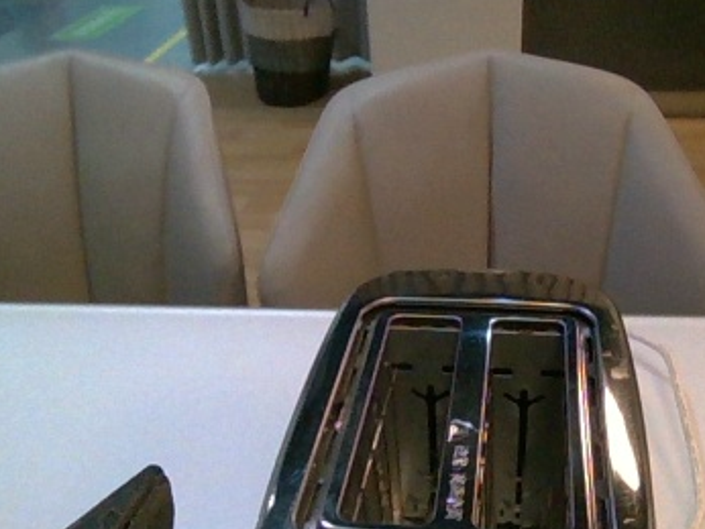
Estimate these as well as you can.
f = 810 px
How far away from the viewer does the point at (113, 163) sit?
A) 99 cm
B) 69 cm
A) 99 cm
need distance the point at (113, 163) to the point at (591, 346)
A) 13 cm
B) 73 cm
C) 23 cm
D) 41 cm
B) 73 cm
The point at (102, 188) is how far from the camera?
A) 100 cm
B) 68 cm
A) 100 cm
Which sits in front relative to the camera, the point at (512, 135) or the point at (471, 346)?
A) the point at (512, 135)
B) the point at (471, 346)
B) the point at (471, 346)
Work out how far the point at (591, 346) is from the camera's viewpoint.
A) 39 cm
B) 82 cm
A) 39 cm
distance from camera to the point at (699, 200)?
A) 82 cm
B) 42 cm
A) 82 cm
